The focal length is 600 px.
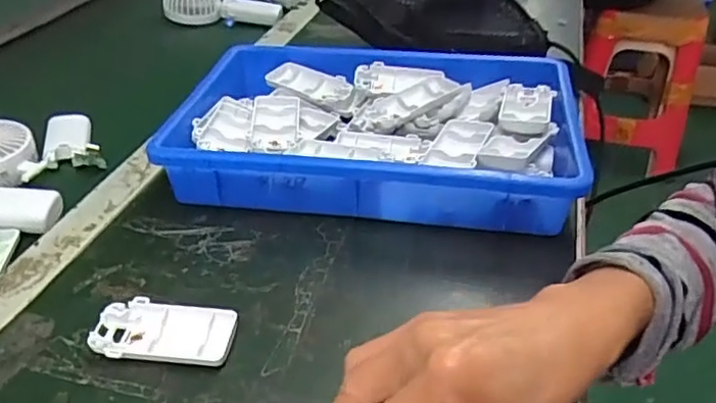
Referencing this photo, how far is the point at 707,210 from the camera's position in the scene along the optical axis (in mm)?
377

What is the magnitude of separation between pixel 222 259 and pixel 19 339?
0.513ft

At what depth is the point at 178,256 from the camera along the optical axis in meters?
0.494

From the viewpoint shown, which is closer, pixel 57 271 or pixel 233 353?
pixel 233 353

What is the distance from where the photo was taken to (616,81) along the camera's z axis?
2216mm

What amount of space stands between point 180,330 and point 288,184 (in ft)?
0.536

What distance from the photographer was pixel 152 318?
1.379 ft

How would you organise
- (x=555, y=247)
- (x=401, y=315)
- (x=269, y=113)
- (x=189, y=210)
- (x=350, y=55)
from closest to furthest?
(x=401, y=315)
(x=555, y=247)
(x=189, y=210)
(x=269, y=113)
(x=350, y=55)

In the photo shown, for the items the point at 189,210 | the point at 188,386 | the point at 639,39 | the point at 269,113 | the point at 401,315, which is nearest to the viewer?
the point at 188,386

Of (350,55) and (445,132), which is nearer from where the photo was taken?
(445,132)

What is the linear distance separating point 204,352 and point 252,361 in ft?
0.107

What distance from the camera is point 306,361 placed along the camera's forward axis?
400 mm

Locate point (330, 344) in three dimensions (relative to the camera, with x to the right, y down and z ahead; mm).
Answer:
(-19, 99, 412)

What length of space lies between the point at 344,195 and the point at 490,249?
0.428 ft

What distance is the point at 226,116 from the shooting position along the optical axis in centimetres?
60.8

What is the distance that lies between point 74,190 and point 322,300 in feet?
1.137

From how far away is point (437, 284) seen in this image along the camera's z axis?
1.531 feet

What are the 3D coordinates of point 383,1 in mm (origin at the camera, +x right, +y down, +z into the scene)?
(31, -245, 759)

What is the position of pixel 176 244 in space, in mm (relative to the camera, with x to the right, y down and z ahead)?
(-155, 37, 509)

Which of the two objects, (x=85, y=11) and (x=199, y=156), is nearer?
(x=199, y=156)

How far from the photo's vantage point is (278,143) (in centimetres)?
57.9

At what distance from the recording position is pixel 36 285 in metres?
0.462

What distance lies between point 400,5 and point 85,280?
1.625ft
